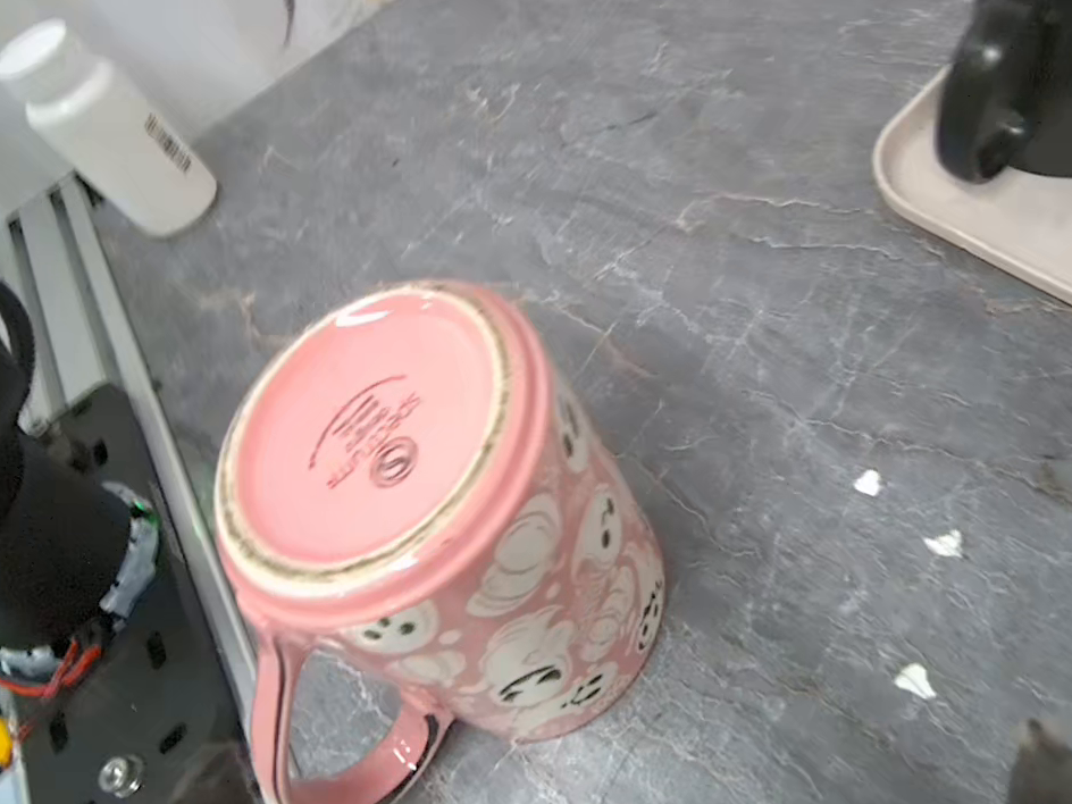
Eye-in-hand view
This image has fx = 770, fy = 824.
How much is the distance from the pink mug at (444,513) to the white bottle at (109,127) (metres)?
0.373
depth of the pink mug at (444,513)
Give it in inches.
6.2
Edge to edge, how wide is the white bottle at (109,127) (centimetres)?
5.2
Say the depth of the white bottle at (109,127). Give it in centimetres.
40.8
